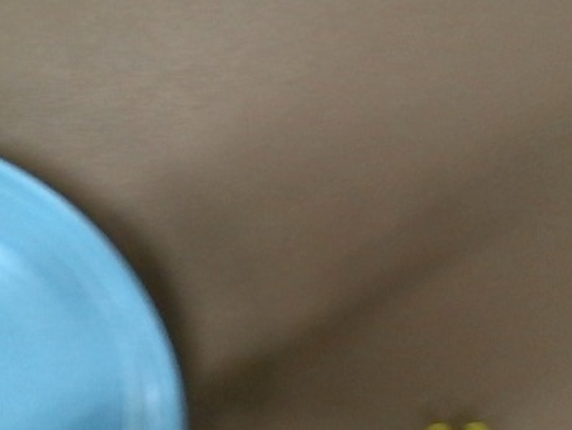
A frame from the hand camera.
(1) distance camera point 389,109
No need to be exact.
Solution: 23 centimeters.
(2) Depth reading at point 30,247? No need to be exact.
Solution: 21 centimeters.
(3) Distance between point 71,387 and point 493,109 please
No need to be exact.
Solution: 18 centimeters.
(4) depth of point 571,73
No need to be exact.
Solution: 23 centimeters.
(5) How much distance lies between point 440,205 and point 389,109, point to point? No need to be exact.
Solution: 4 centimeters.
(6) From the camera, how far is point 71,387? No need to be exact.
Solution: 22 centimeters.
